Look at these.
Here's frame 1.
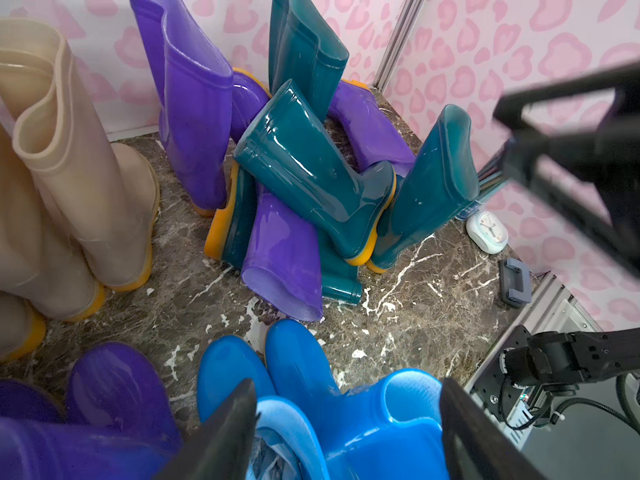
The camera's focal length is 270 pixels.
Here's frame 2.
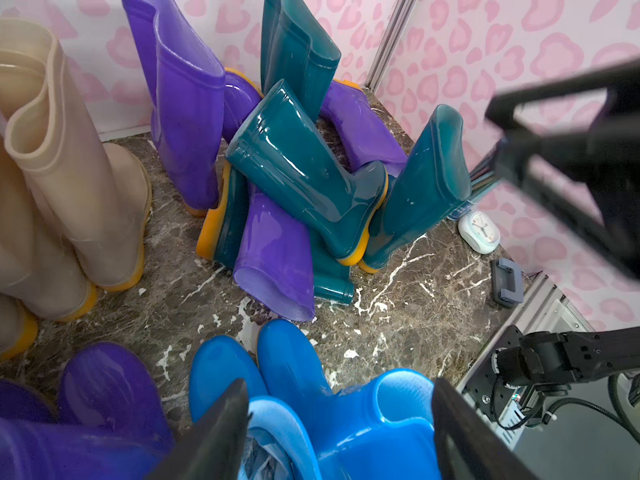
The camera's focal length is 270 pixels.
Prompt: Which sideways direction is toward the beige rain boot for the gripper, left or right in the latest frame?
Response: left

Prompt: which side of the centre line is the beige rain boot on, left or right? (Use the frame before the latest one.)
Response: left

